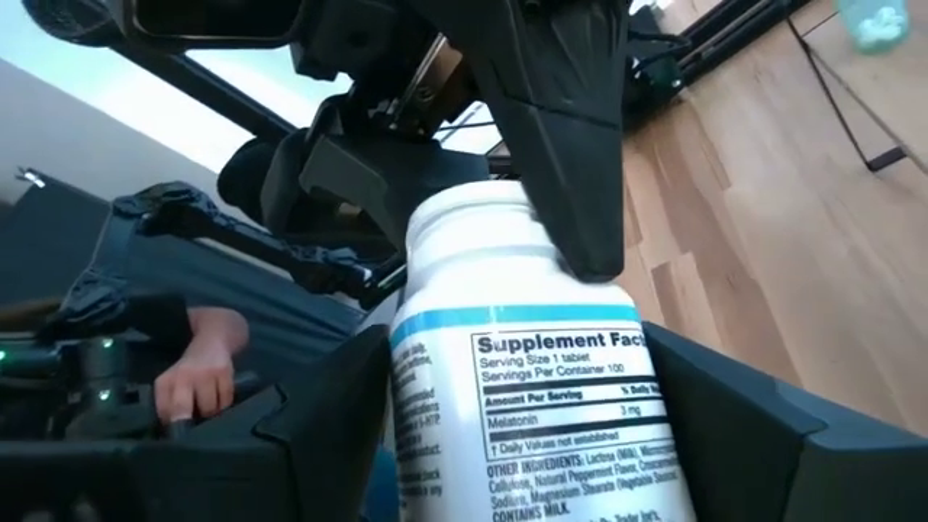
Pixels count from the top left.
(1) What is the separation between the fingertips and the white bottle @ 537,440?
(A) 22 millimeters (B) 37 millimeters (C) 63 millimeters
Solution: B
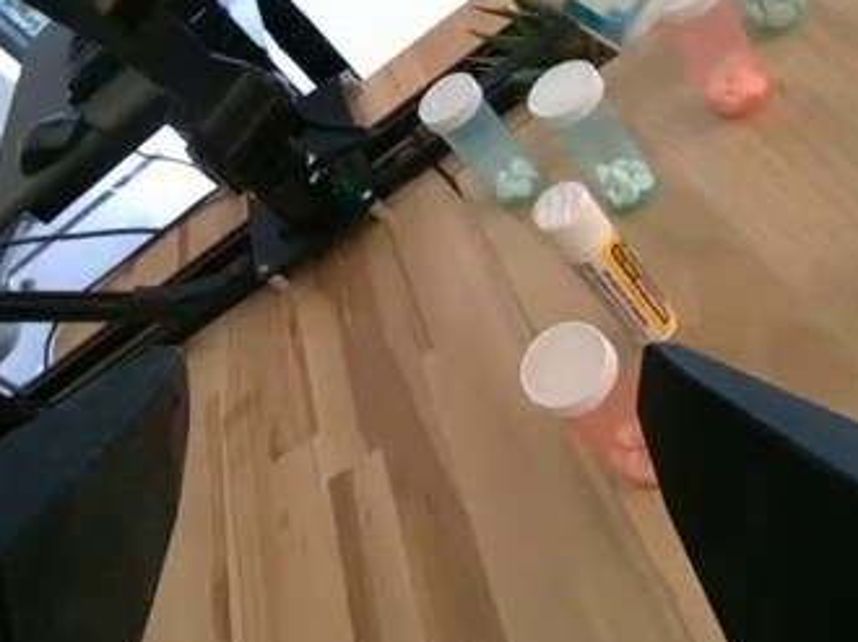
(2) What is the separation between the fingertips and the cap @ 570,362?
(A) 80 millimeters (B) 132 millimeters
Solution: B
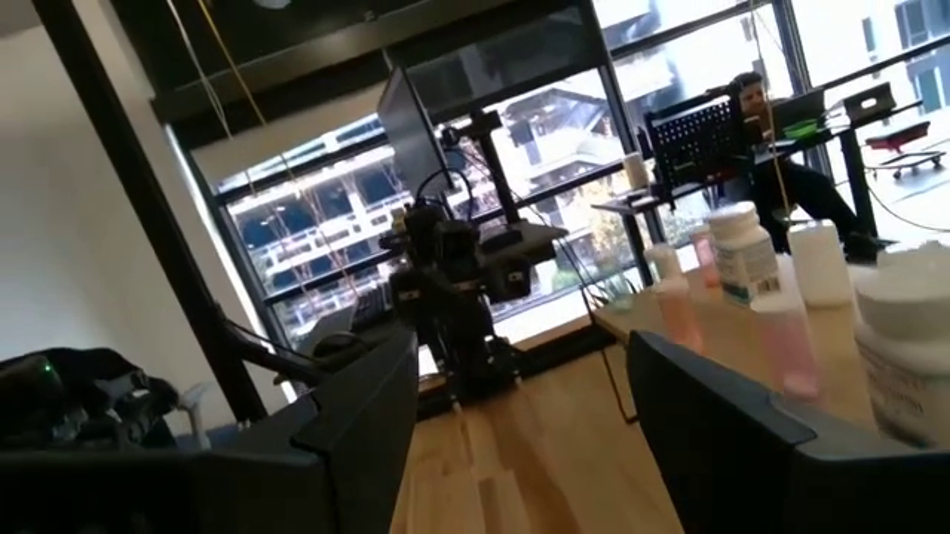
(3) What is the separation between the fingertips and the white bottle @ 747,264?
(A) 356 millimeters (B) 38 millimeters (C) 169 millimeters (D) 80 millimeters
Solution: A
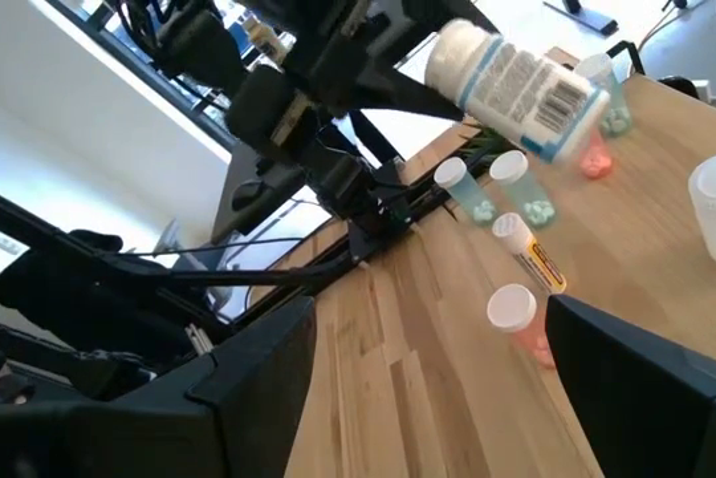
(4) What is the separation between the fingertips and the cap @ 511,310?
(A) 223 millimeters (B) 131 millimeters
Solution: B
